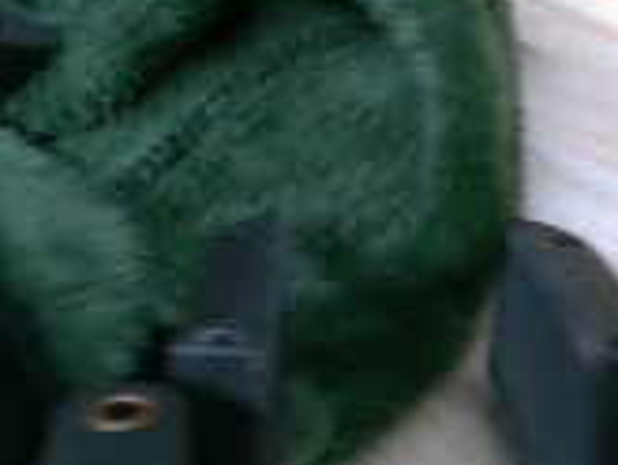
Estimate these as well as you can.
Work out how far the towel located at column 301, row 13 is from the camera's viewpoint.
Answer: 4.9 inches
Work out how far pixel column 361, row 208 is from the camera's viewpoint.
Answer: 4.1 inches
Work out how far pixel column 267, row 238 is from the camera's viewpoint.
Answer: 3.6 inches
Work out how far pixel column 477, row 238 is from the camera's viewpoint.
Answer: 3.9 inches
Work out how far pixel column 58, row 264 is from the camera's viewpoint.
Answer: 3.4 inches
Work out how far pixel column 507, row 418 is from the camera's viewpoint.
Answer: 4.5 inches
I need the actual distance from pixel column 267, row 238 to the towel located at column 301, row 13, not the on-screen one.
Answer: 1.9 inches
